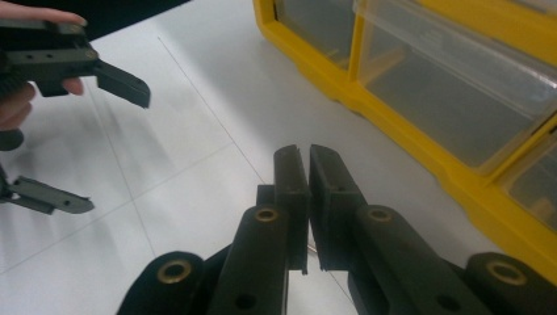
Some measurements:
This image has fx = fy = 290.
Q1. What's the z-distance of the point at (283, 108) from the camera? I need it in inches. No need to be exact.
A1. 10 inches.

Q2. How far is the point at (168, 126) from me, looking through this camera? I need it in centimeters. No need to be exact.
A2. Its depth is about 26 centimeters.

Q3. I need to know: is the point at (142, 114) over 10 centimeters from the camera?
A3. Yes.

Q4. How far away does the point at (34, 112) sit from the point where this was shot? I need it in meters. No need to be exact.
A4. 0.29 meters or so.

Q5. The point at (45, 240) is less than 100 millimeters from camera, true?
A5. No.

